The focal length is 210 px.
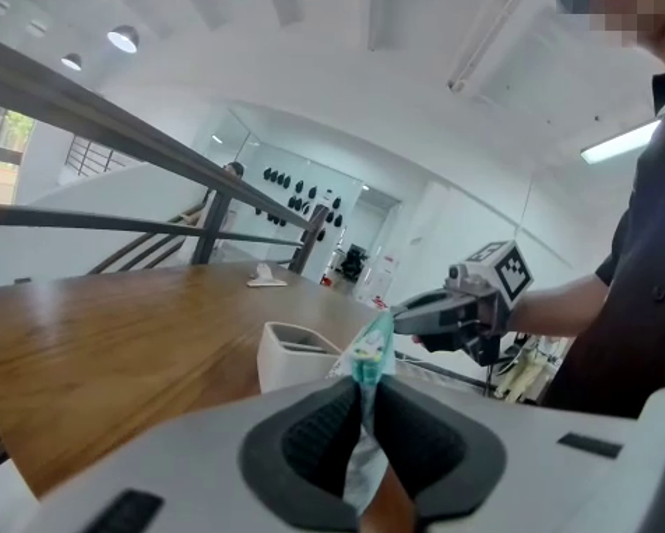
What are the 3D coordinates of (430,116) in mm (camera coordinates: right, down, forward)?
(1135, -1847, 2070)

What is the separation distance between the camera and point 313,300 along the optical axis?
722 millimetres

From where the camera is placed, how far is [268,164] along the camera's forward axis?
4327mm

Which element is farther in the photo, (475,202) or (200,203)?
(200,203)

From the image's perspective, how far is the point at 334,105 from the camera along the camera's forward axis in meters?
2.204

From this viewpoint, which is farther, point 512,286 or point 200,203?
point 200,203

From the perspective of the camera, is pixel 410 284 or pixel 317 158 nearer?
pixel 410 284

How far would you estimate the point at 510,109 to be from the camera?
176.1 centimetres

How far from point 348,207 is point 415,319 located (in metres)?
4.184

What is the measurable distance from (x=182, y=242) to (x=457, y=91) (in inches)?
153.38

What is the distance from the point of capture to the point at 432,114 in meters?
2.064

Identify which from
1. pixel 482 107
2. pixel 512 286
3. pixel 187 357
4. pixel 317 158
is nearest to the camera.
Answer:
pixel 512 286

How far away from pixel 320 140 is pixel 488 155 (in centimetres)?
300.0

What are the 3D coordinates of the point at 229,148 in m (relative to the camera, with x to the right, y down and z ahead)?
(-2.204, -2.440, 3.980)

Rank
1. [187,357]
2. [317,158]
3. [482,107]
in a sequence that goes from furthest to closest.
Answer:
[317,158], [482,107], [187,357]

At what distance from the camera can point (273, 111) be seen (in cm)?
236.1

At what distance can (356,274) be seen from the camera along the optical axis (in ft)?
21.056

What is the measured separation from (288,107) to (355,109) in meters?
0.831

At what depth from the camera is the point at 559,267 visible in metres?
1.972

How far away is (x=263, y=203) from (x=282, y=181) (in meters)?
3.674

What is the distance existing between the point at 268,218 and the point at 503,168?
4176mm

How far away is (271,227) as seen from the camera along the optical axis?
14.245ft

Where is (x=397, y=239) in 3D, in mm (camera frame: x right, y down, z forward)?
(1219, -512, 3824)
